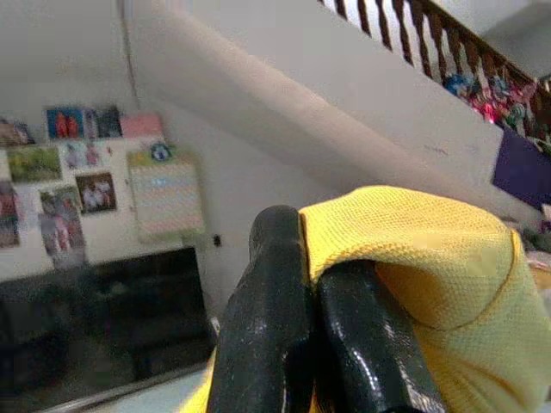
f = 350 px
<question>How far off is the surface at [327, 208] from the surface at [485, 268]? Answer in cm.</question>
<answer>About 3.7cm apart.</answer>
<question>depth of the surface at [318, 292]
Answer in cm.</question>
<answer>6.4cm, roughly.</answer>
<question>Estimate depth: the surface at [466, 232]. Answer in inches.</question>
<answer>3.3in from the camera.</answer>
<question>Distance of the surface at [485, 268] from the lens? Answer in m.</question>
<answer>That's 0.077m.</answer>
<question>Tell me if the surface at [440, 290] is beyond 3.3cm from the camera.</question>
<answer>Yes</answer>
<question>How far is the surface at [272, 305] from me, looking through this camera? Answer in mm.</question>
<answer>58mm, roughly.</answer>
